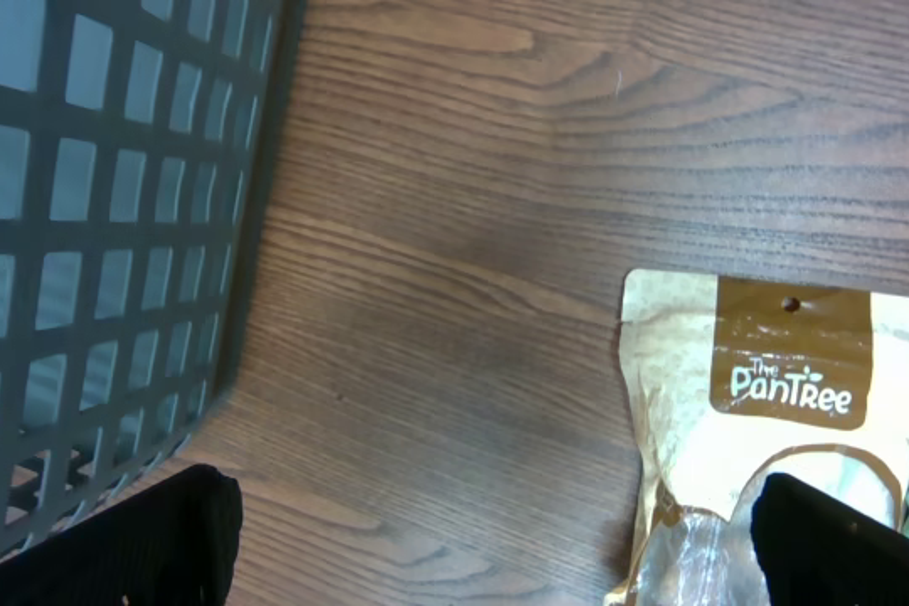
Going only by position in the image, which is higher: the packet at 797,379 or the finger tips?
The packet at 797,379
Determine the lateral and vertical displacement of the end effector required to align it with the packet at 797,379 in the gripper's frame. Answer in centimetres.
Right by 13.9 centimetres; down by 6.7 centimetres
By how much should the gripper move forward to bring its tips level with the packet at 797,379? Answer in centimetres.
About 13.6 centimetres
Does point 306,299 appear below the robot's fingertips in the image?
No
